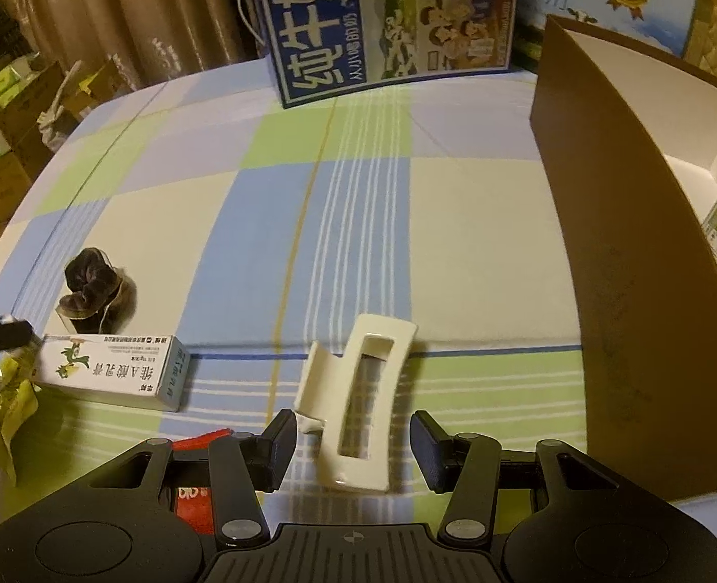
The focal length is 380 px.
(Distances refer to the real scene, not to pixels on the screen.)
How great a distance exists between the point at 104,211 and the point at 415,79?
0.354m

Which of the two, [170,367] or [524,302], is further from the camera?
[524,302]

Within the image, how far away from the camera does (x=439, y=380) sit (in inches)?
7.70

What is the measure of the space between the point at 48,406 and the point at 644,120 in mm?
396

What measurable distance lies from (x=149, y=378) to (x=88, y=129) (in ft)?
1.638

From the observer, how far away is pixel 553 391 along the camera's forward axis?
18.5 cm

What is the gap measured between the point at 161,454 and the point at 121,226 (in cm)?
29.2

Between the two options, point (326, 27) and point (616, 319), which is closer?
point (616, 319)

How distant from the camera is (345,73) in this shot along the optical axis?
35.5 centimetres

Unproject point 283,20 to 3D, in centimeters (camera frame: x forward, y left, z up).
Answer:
(28.7, 6.7, 25.5)

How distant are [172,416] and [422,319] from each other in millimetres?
156

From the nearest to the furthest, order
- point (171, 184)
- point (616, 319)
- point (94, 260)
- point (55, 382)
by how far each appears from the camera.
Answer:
1. point (616, 319)
2. point (55, 382)
3. point (94, 260)
4. point (171, 184)

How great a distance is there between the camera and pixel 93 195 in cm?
33.3

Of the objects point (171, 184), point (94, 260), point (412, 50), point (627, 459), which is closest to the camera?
point (627, 459)

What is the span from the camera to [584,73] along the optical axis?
17.8 cm

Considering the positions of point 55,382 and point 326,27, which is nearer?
point 55,382

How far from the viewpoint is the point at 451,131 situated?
321 millimetres

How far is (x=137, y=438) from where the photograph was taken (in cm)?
18.8

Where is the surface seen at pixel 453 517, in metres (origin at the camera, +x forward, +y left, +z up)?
(0.059, -0.017, -0.040)

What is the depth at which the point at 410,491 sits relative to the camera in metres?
0.164

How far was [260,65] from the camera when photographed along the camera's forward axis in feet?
1.509

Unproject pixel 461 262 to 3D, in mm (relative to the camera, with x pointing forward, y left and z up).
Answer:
(237, -65, 19)

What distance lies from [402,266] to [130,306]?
0.631ft
